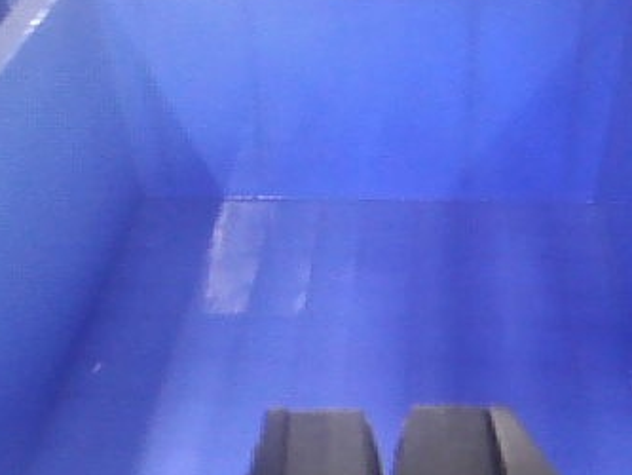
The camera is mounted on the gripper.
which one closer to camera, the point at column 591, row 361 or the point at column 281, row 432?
the point at column 281, row 432
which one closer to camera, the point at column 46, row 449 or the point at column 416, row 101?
the point at column 46, row 449
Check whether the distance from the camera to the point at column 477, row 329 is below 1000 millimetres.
yep
